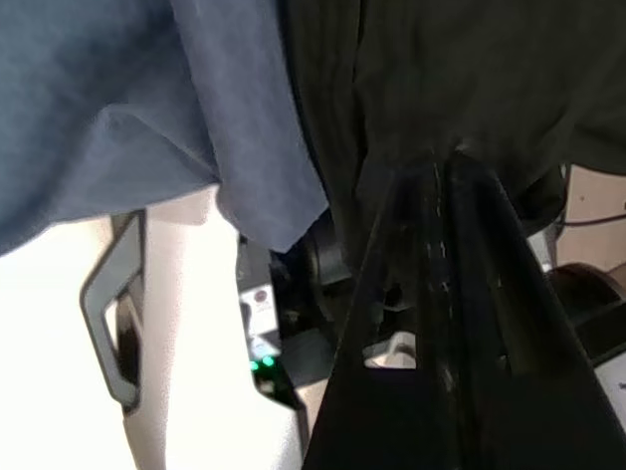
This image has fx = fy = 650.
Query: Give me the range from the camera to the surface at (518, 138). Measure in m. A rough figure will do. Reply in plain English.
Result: The distance between the lens and the surface at (518, 138) is 0.23 m.
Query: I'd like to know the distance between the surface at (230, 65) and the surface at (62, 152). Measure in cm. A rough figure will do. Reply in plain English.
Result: The actual distance between the surface at (230, 65) and the surface at (62, 152) is close to 6 cm.
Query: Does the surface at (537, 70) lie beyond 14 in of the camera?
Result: No.
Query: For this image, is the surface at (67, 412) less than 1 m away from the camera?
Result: Yes.
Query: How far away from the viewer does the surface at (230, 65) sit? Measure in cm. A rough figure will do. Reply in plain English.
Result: The range from the camera to the surface at (230, 65) is 15 cm.
